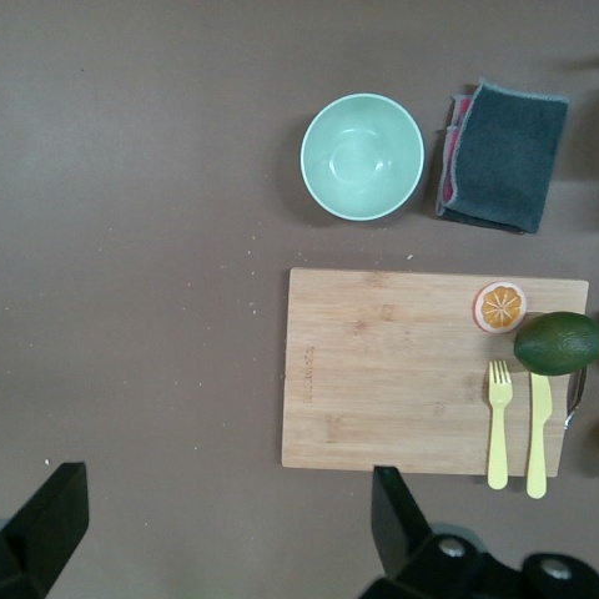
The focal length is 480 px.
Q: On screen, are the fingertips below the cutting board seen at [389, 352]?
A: yes
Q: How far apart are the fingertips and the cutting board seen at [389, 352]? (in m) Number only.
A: 0.405
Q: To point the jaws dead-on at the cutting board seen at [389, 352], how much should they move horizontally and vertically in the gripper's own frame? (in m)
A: 0.153 right; 0.041 down
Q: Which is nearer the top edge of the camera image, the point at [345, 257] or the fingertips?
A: the point at [345, 257]
